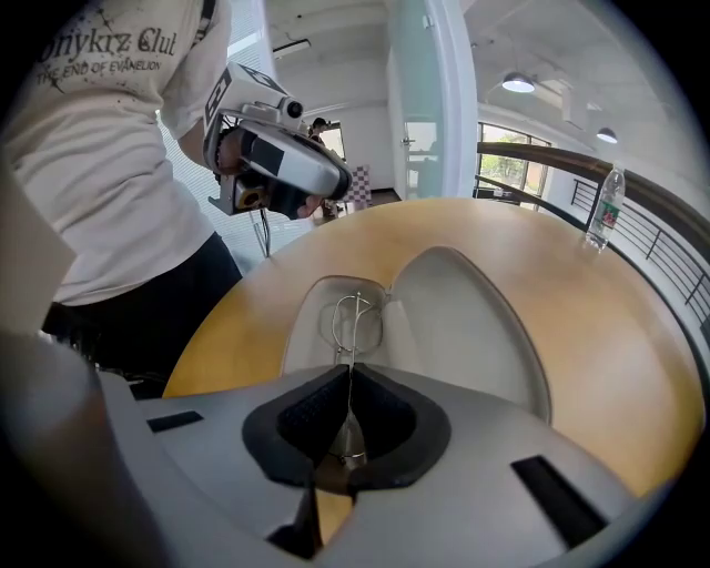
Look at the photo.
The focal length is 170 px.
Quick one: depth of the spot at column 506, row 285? 16.6 centimeters
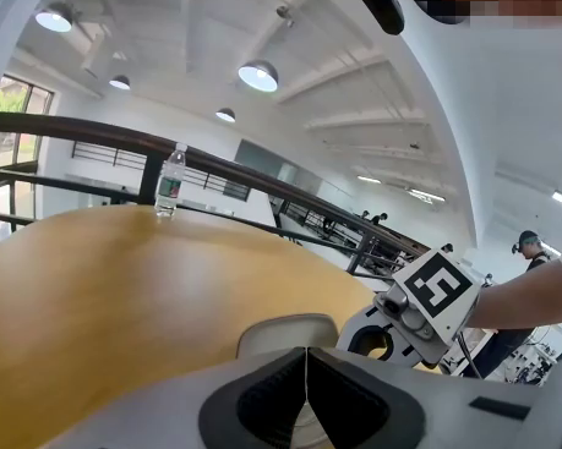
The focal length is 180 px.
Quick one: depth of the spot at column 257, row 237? 69.0 centimeters
